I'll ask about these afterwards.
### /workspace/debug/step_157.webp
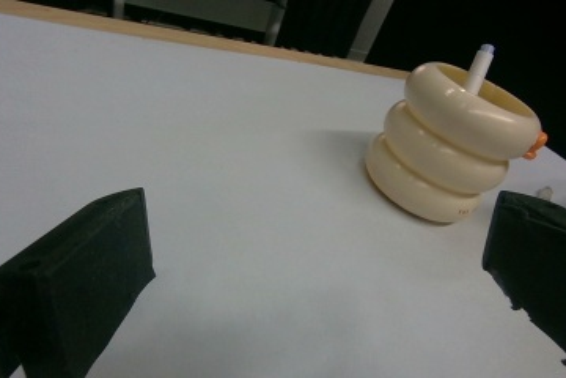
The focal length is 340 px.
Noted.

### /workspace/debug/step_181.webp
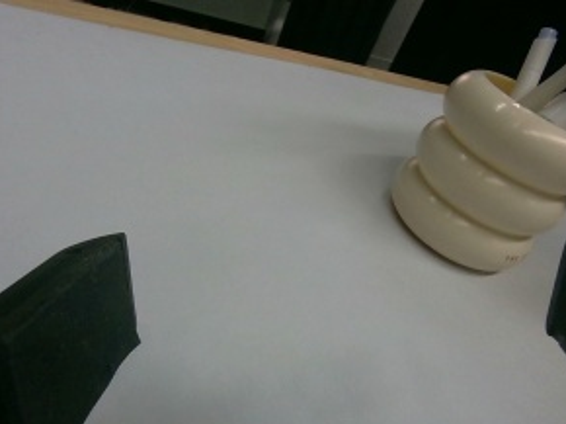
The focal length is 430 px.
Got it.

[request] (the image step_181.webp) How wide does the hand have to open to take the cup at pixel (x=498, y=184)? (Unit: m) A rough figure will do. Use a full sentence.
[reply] A grasp on the cup at pixel (x=498, y=184) requires a jaw opening of about 0.10 meters.
